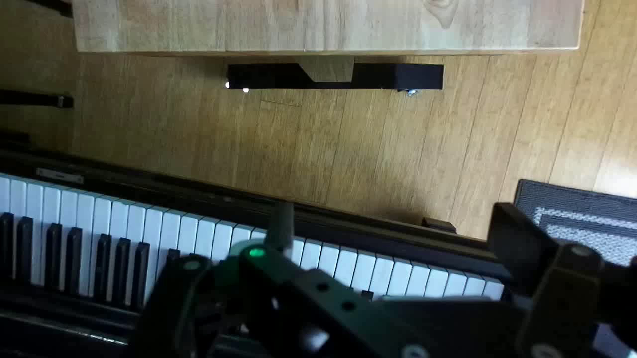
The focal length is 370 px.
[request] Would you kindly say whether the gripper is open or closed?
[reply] The gripper appears to be open.
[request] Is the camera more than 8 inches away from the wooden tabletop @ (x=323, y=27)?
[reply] Yes
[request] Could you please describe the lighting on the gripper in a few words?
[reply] Dark and mostly in shadow
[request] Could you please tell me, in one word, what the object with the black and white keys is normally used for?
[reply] Music
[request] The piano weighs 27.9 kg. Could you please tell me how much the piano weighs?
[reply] 27.9 kg
